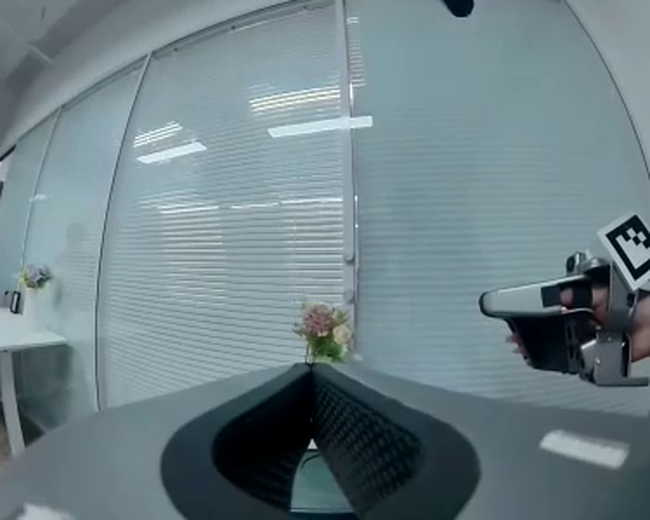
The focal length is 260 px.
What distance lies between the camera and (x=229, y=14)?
977mm

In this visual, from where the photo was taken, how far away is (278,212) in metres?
0.803

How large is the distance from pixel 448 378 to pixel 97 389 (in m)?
1.428

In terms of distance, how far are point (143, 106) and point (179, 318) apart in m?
1.094

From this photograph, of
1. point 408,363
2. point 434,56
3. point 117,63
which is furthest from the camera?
point 117,63

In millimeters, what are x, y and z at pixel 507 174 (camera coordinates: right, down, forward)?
(549, -249, 674)

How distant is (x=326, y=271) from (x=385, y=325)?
223 millimetres

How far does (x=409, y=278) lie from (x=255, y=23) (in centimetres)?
133.7

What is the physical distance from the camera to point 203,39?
101.8 cm

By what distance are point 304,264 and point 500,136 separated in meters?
0.736

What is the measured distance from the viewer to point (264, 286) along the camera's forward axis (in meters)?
0.787

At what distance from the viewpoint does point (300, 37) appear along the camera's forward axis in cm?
87.9

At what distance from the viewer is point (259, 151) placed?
0.846m

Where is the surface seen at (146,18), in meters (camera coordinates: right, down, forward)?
(-1.277, -1.714, 1.186)

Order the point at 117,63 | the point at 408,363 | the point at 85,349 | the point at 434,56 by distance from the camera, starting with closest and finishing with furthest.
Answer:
1. the point at 408,363
2. the point at 434,56
3. the point at 85,349
4. the point at 117,63

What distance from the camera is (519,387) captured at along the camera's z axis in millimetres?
611

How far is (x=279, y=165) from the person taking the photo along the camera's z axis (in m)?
0.821

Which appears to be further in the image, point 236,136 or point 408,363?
point 236,136

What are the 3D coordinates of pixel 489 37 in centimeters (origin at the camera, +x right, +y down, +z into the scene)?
(65.2, -84.9, 71.6)

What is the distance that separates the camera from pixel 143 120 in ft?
3.355

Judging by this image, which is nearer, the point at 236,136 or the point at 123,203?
the point at 236,136

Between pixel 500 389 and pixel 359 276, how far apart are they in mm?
514

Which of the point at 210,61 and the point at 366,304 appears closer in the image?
the point at 366,304
